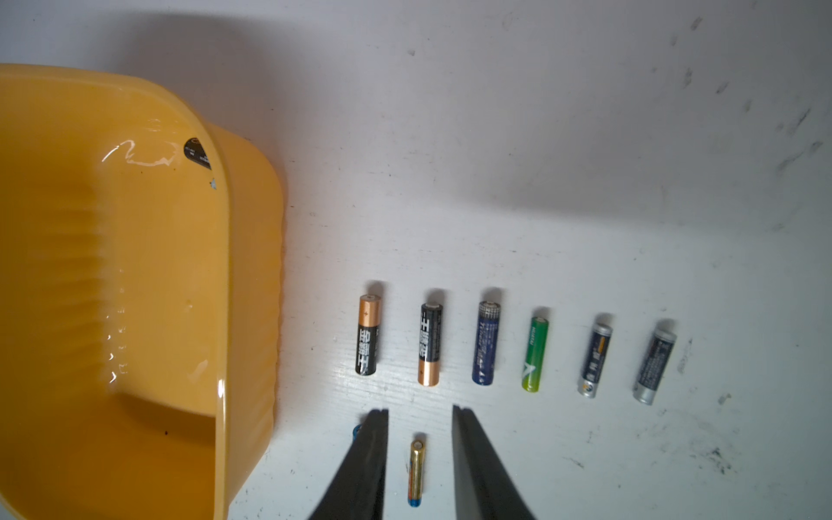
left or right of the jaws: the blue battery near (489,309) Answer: Right.
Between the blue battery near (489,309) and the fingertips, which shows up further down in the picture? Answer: The fingertips.
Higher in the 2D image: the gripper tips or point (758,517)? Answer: The gripper tips.
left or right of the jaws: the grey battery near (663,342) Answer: Right.
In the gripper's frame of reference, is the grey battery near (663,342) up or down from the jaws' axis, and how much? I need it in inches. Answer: Down by 1.1 inches.
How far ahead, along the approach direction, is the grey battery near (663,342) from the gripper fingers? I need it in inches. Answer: Roughly 2.7 inches.
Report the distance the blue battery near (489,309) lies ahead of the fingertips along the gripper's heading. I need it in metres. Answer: Roughly 0.080 metres.
